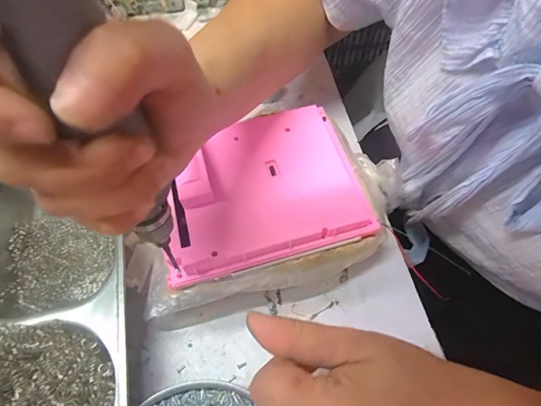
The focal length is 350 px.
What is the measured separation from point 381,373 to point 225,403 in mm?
130

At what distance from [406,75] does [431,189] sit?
0.094 meters

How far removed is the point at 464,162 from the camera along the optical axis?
24.1 cm

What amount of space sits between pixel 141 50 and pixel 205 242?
0.165 meters

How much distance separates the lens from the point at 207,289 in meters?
0.256

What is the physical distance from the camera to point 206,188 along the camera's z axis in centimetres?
26.9

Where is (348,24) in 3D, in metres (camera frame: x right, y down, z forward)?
(0.067, -0.153, 0.300)

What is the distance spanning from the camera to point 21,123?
0.106 meters

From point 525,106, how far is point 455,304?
0.950 feet

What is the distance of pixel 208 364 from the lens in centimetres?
26.3

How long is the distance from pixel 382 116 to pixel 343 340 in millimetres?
842

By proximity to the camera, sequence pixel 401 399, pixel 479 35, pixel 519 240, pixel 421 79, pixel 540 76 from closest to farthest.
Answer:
pixel 401 399 < pixel 540 76 < pixel 479 35 < pixel 519 240 < pixel 421 79

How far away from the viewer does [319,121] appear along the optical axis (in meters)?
0.313

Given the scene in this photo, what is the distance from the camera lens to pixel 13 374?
0.718 ft

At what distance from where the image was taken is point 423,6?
22.8 cm

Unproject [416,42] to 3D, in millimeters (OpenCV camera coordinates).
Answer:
(106, -116, 254)

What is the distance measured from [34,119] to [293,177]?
199 mm

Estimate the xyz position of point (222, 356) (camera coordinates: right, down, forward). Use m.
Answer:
(-0.037, 0.117, 0.266)

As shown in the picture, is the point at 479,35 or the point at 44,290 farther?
the point at 44,290

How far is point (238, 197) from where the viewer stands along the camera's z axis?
0.893ft

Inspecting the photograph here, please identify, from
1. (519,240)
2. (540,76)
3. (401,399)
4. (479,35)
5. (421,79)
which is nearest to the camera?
(401,399)

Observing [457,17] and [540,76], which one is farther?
[457,17]
